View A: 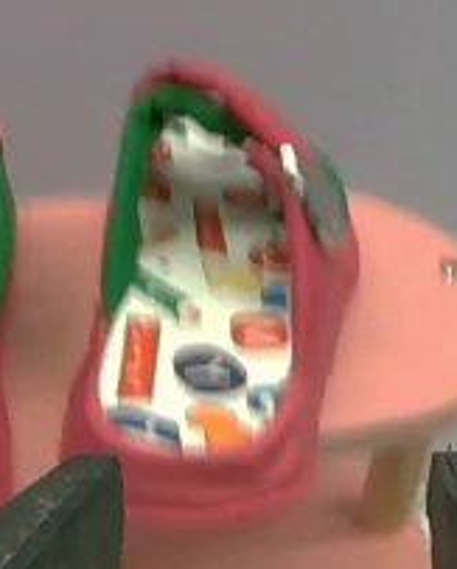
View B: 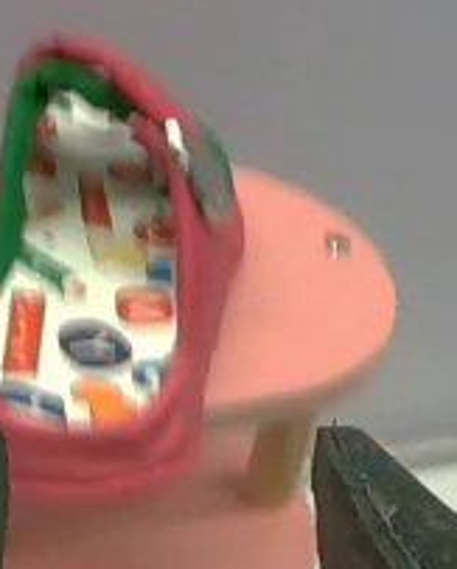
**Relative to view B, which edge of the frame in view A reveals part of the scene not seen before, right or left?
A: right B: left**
B

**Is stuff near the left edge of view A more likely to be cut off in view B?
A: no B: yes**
B

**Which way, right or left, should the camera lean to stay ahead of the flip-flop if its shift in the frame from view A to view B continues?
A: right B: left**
B

